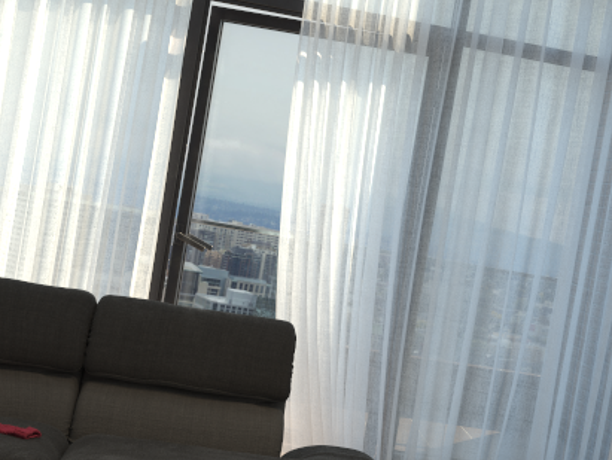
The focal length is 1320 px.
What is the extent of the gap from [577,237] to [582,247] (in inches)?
2.9

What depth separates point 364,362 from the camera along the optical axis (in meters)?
5.81

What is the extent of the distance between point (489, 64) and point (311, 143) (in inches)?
34.0

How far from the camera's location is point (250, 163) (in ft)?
20.6

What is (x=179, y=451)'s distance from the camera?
3812mm

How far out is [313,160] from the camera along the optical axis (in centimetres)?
580

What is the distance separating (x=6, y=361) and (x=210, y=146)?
7.66ft

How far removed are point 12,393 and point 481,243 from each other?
2505mm

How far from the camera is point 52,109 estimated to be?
5.77m

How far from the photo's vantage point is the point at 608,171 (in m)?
6.03

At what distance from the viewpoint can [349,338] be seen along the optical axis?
19.0ft

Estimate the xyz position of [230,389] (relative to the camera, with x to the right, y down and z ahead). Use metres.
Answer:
(-0.24, 0.50, 4.18)

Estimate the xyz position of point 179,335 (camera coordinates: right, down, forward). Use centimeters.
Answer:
(-40, 34, 424)

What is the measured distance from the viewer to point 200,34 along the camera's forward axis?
19.8ft

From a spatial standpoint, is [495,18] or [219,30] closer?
[495,18]

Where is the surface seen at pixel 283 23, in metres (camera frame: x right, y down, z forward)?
(-0.10, -0.96, 6.20)

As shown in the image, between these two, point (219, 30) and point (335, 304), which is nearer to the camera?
point (335, 304)

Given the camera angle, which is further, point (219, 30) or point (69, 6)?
point (219, 30)

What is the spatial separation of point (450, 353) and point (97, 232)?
1631 millimetres

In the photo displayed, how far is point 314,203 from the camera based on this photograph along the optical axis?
18.8 ft

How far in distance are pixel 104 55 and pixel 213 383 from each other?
6.82 ft
